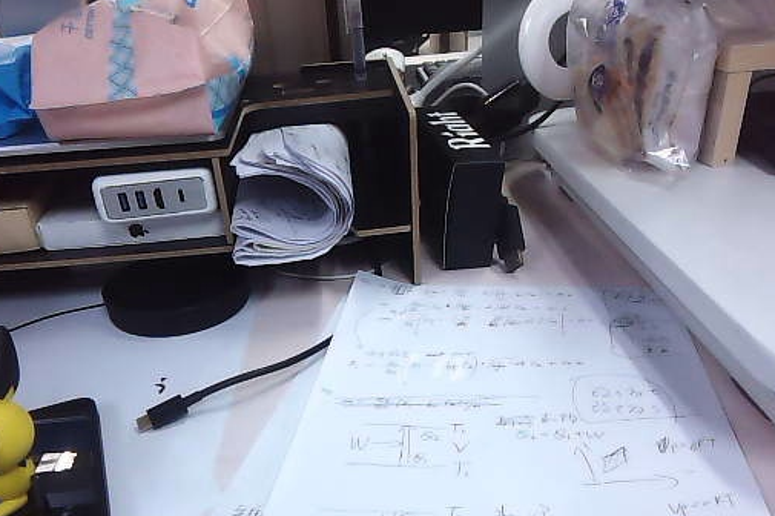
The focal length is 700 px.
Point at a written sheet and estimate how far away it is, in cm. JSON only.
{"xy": [516, 501], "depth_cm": 30.7}
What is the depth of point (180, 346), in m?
0.445
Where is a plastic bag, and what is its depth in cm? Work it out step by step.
Position in the image: (642, 43)
Edges: (570, 66), (712, 66)
Size in the image = 712 - 570 = 142 px
Real size ≈ 10.0 cm
Distance from the camera = focal length * real size / size in the image = 700 * 10.0 / 142 = 49.3 cm
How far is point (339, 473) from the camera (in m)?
0.330
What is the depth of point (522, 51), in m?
0.555
